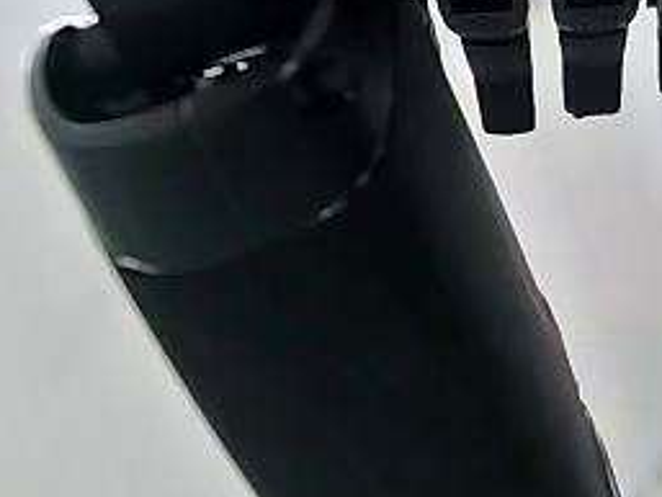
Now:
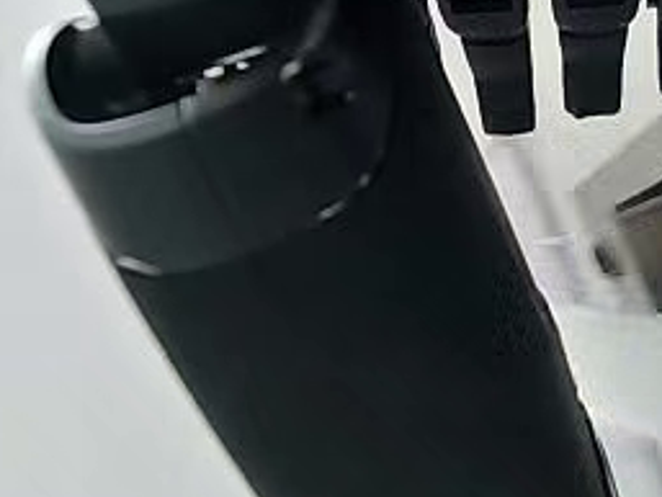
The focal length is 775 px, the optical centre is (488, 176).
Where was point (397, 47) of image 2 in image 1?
on the gripper
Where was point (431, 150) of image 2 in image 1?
on the gripper
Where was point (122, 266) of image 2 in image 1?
on the gripper
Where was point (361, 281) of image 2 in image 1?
on the gripper
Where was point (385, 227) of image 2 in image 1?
on the gripper
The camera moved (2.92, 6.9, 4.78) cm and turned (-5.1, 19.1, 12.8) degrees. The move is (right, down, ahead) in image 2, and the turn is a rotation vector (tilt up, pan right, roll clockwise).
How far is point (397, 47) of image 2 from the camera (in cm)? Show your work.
Same point in image 1: it moves with the camera, so can't triangulate
Depth by eye ≈ 6.3 cm
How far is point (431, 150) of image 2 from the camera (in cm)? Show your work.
Same point in image 1: it moves with the camera, so can't triangulate
Depth by eye ≈ 6.5 cm
